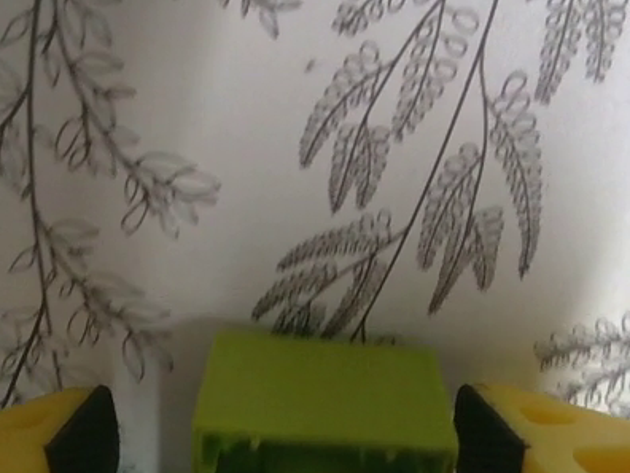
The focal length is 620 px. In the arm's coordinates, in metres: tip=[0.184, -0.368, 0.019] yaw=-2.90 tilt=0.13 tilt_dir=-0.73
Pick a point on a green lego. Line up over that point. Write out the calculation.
Green lego: pixel (325, 443)
Where the gripper would land: (284, 415)
Error right in the image ~ 0.006 m
Error up in the image ~ 0.010 m (as if seen from straight overhead; perspective puts the point's pixel below the landing spot)
Image right, in the arm's axes = (cos(yaw), sin(yaw)) = (cos(-2.90), sin(-2.90)) = (-0.971, -0.239)
Image up, in the arm's axes = (-sin(yaw), cos(yaw)) = (0.239, -0.971)
Move = error right * image right + error up * image up = 0.006 * (-0.971, -0.239) + 0.010 * (0.239, -0.971) = (-0.003, -0.011) m
Target = tip + move = (0.184, -0.368) + (-0.003, -0.011) = (0.181, -0.379) m
Length of the move = sqrt((-0.003)**2 + (-0.011)**2) = 0.011 m
Lined up before moving (within 0.02 m)? 0.011 < 0.02, so yes
